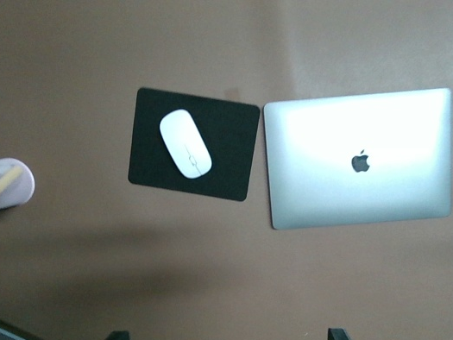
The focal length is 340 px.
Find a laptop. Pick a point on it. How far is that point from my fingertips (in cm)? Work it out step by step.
Where the fingertips would meet: at (231, 337), depth: about 16.4 cm
Laptop: at (363, 159), depth: about 55.4 cm
Forward = object depth - fingertip depth = 55.4 - 16.4 = 39.0 cm
Right of the fingertips: about 19.5 cm
Down from the fingertips: about -14.8 cm
Straight-line distance = sqrt(forward^2 + right^2 + down^2) = sqrt(39.0^2 + 19.5^2 + (-14.8)^2) = 46.0 cm
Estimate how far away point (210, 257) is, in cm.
59.2
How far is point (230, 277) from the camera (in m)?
0.60
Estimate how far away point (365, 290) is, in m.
0.59
